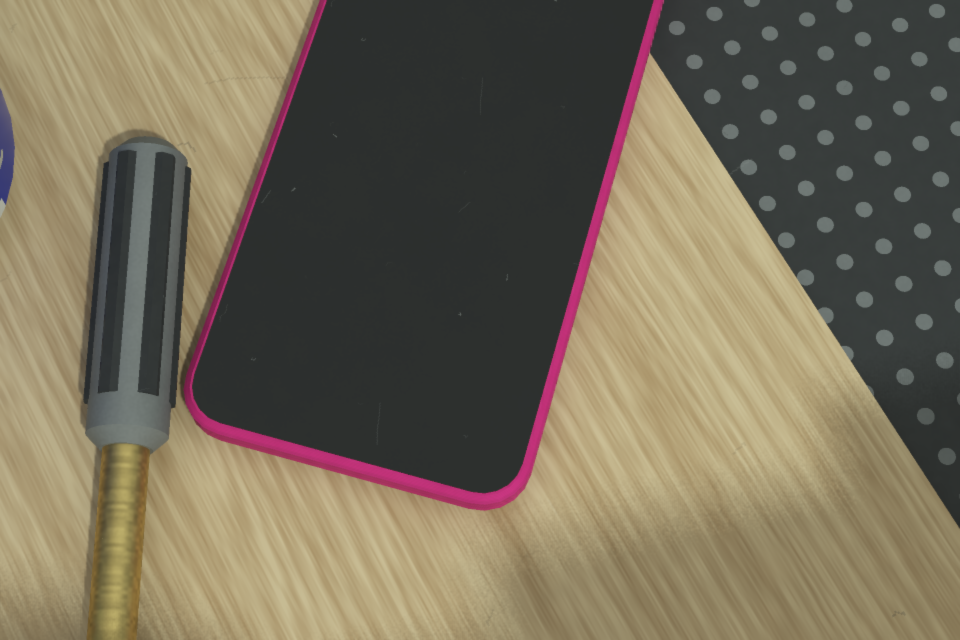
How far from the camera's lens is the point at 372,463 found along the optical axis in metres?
0.368

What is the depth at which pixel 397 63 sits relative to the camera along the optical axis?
39.9cm

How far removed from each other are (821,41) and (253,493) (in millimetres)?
166

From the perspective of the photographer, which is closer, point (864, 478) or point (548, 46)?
point (864, 478)

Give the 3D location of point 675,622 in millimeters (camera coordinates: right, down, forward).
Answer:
(40, 62, 365)

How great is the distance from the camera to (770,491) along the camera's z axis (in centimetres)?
37.4

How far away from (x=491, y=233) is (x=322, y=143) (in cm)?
4.3

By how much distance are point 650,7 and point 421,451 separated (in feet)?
0.381

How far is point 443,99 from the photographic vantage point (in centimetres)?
39.6

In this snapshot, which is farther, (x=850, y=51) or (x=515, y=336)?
(x=850, y=51)

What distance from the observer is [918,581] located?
36.7 centimetres

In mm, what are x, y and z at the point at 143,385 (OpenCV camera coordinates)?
(-69, 13, 364)

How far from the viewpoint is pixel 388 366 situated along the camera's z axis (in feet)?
1.230

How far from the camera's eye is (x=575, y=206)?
387mm

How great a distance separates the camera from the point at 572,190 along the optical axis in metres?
0.389

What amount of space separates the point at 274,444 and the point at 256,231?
48 mm
